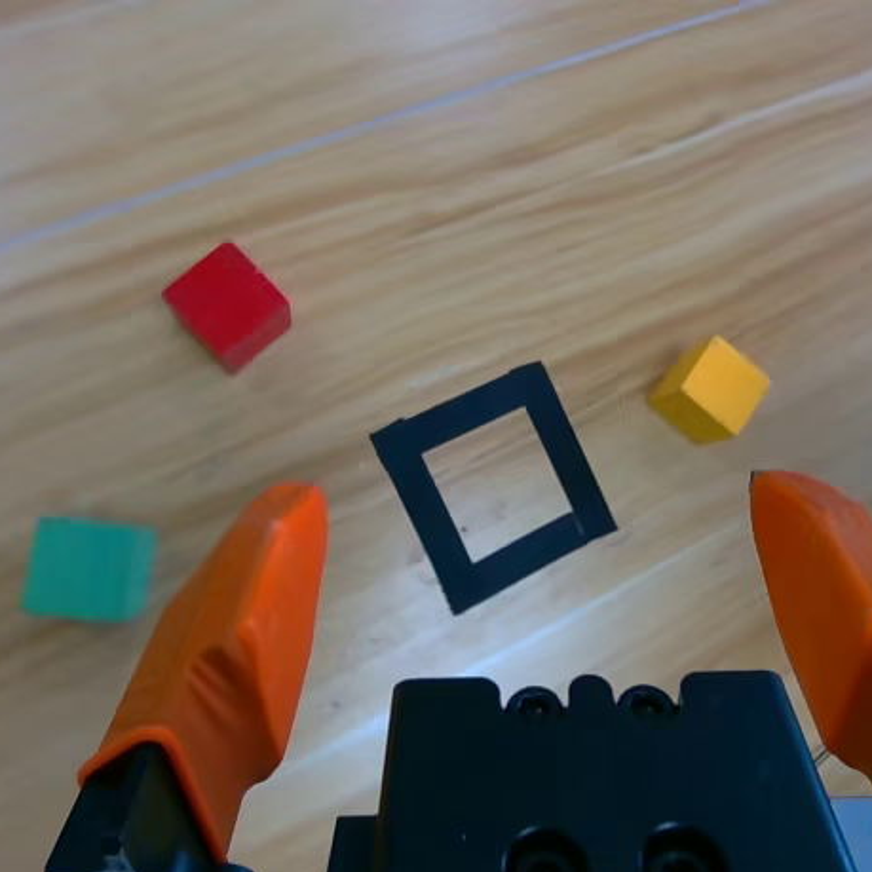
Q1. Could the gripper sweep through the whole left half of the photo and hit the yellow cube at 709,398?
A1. no

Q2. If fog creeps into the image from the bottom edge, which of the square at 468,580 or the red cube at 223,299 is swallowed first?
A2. the square

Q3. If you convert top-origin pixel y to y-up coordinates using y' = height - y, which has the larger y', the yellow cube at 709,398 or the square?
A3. the yellow cube

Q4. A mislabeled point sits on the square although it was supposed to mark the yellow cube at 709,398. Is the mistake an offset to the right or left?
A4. left

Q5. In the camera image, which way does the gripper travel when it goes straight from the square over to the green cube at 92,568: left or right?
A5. left

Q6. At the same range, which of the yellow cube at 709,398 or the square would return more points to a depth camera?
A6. the square

